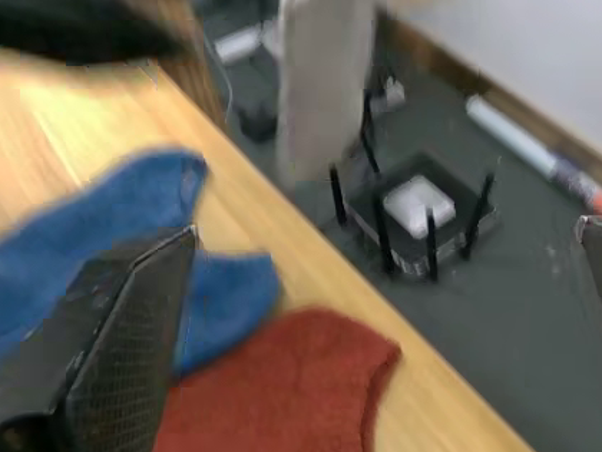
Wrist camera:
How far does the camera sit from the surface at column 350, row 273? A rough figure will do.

0.31 m.

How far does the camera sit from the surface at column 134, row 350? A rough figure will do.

0.08 m.

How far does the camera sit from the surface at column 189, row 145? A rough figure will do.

0.40 m.

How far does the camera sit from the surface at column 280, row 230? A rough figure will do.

0.34 m.

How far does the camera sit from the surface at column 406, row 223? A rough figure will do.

1.04 m.

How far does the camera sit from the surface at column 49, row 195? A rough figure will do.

0.39 m.

